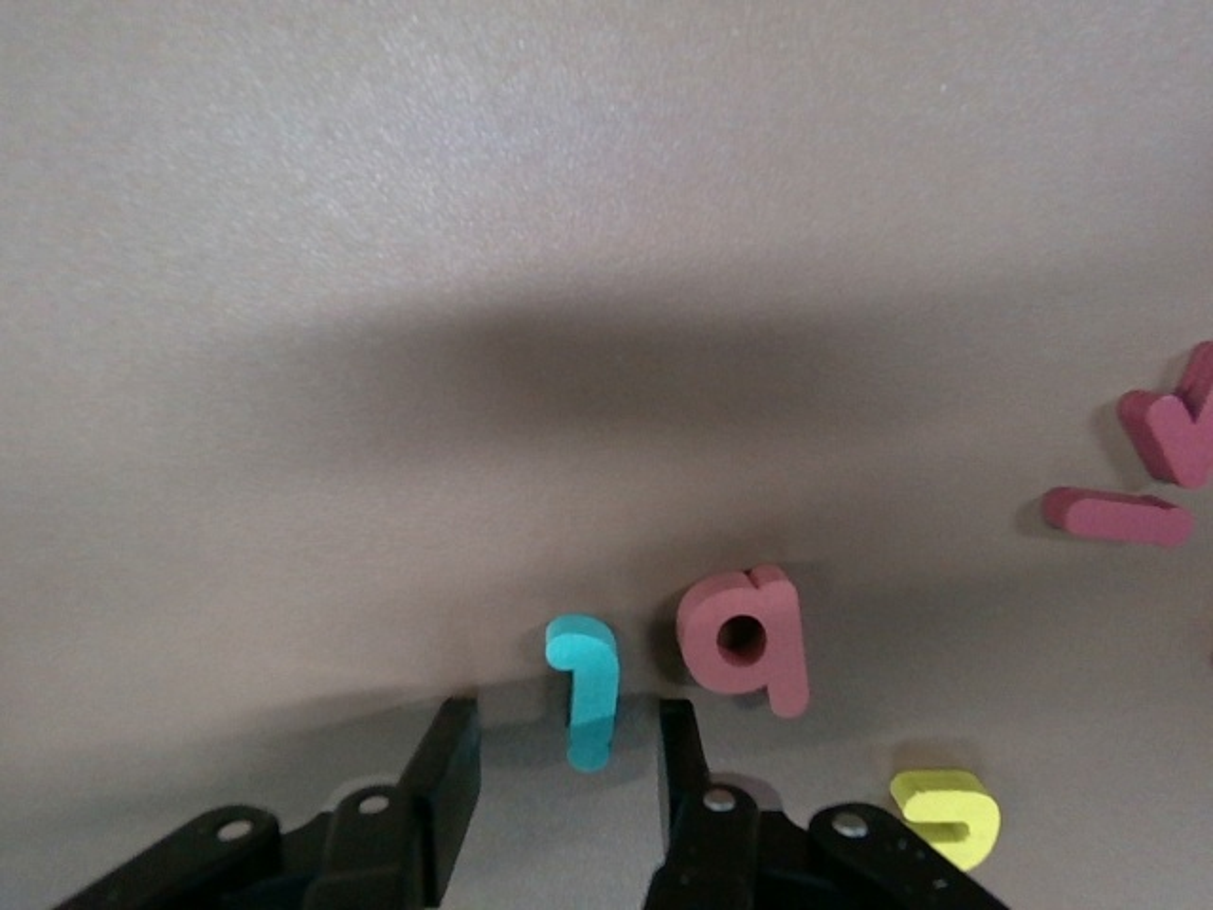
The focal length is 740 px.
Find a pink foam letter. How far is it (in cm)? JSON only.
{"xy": [740, 617], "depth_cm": 15.4}
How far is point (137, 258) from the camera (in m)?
0.127
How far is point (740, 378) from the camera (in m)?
0.142
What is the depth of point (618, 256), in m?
0.134
